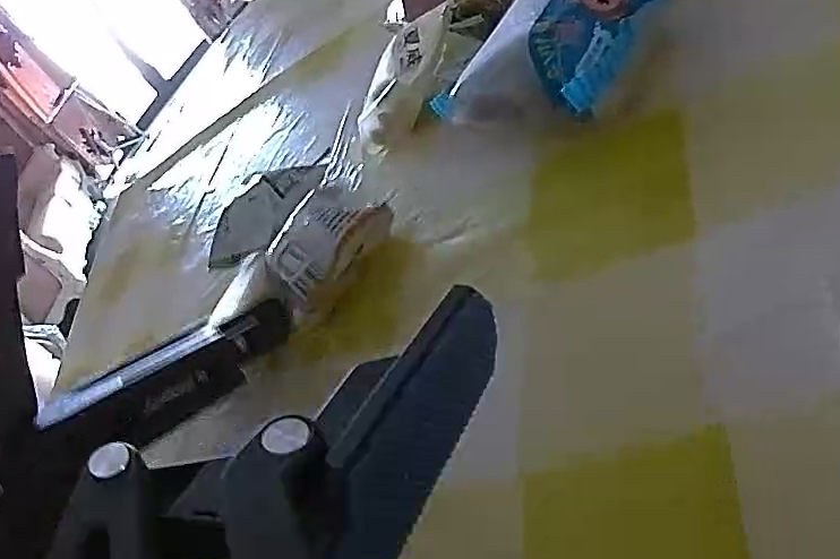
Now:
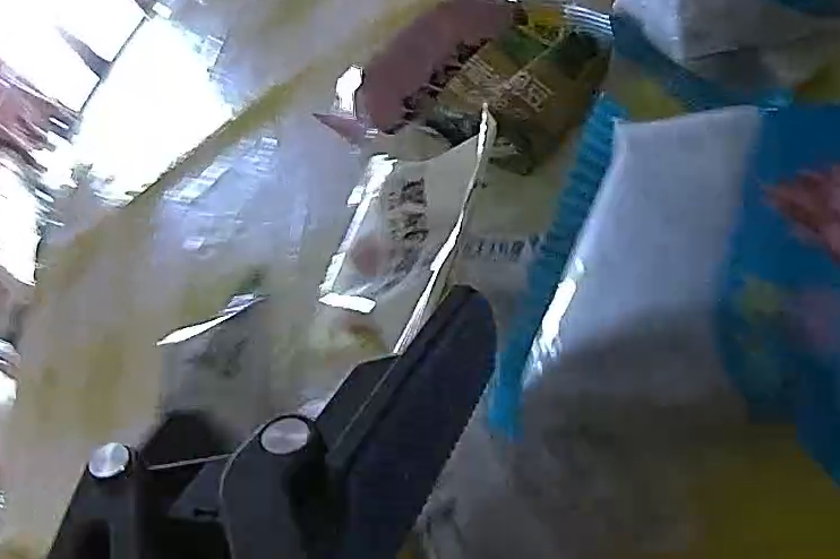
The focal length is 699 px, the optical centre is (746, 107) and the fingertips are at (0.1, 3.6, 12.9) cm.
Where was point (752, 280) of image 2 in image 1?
[551, 25]
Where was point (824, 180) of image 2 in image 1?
out of view
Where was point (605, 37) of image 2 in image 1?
out of view
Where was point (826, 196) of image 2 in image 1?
out of view
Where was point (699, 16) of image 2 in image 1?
out of view
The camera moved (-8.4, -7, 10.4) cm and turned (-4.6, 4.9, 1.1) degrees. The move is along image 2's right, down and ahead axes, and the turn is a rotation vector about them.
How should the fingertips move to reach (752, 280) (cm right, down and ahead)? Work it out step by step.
Match in image 1: (551, 25)
Lens distortion: small
With the camera's turn undone = (551, 25) rotated by (4.6, -4.9, -1.1) degrees = (480, -31)
Shift in y = -31 − 280 = -311 px
Pixels from centre = -31 − 107 = -138 px
Depth = (focal length × move down − pixels from centre × move ahead) / shift = (699 × (-7) − (-138) × 10.4) / (-311) = (-4893 − (-1435.2)) / (-311) = -3457.8 / (-311) = 11.1 cm
Right of the camera = (x − centre x) × depth / focal length = (752 − 746) × 11.1 / 699 = 0.1 cm
Down from the camera = (y − centre y) × depth / focal length = (280 − 107) × 11.1 / 699 = 2.7 cm
Offset = (right, down, depth) − fingertips = (0.1, 2.7, 11.1) − (0.1, 3.6, 12.9) = (0.0, -0.9, -1.8) cm
Would the fingertips close on that exact spot? maybe
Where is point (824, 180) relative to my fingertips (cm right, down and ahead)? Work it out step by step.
Match in image 1: out of view, so can't triangulate
Depth ≈ 11.6 cm
Right of the camera = (x − centre x) × depth / focal length = (824 − 746) × 11.6 / 699 = 1.3 cm
Down from the camera = (y − centre y) × depth / focal length = (180 − 107) × 11.6 / 699 = 1.2 cm
Offset = (right, down, depth) − fingertips = (1.3, 1.2, 11.6) − (0.1, 3.6, 12.9) = (1.2, -2.4, -1.3) cm
Would the fingertips close on that exact spot? no
